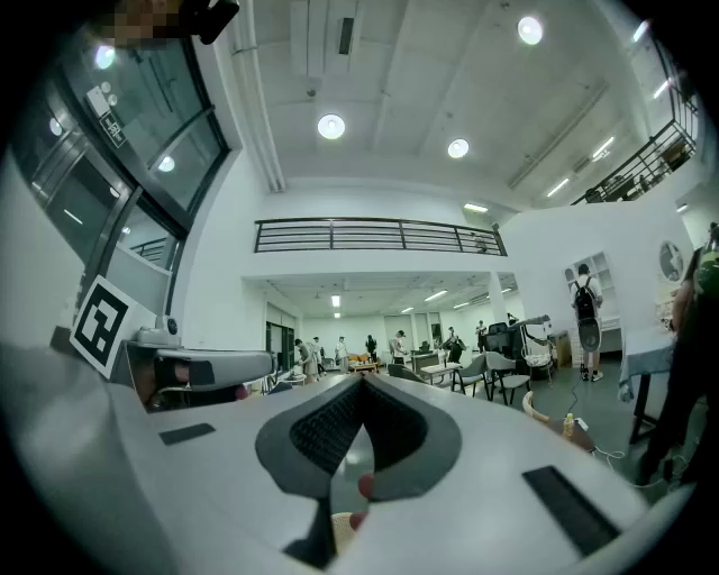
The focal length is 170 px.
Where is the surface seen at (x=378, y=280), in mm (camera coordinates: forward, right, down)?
(4402, 377, -236)

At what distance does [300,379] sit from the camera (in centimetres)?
469.7

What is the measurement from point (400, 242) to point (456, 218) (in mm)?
2328

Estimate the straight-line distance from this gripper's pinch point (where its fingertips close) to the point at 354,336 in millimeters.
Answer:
7455

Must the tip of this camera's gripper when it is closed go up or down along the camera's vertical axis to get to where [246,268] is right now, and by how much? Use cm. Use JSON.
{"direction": "up", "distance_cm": 44.6}

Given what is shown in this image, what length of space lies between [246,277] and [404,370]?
3184 millimetres

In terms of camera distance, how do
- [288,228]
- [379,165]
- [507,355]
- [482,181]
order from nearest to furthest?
[507,355] < [288,228] < [379,165] < [482,181]

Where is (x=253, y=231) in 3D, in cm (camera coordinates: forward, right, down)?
(329.5, -245.5, -128.0)

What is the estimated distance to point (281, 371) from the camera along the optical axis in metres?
5.433

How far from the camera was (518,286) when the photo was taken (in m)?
3.715

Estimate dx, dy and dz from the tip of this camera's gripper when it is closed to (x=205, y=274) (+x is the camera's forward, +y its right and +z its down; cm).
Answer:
(176.8, -222.2, -26.0)

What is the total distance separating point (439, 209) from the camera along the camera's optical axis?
4.530 m

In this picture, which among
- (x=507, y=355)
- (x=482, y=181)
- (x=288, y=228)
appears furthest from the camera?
(x=482, y=181)

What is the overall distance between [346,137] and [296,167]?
164.3 cm

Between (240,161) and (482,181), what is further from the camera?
(482,181)

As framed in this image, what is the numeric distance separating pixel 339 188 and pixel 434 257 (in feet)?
10.026

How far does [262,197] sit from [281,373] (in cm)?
559.2

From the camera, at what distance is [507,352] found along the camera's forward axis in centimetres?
235.0

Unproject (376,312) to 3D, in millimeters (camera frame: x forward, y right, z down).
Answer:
(7437, 588, 1041)

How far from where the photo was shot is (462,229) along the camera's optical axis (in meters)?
4.332

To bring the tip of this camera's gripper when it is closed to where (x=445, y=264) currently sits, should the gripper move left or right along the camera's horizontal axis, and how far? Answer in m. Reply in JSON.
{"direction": "right", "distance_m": 1.854}

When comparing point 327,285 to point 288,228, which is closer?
point 288,228

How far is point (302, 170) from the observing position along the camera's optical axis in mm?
3887

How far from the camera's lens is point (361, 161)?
4.205 m

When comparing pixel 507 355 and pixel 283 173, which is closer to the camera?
pixel 507 355

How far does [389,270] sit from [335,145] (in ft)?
13.179

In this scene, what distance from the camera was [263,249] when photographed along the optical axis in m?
3.296
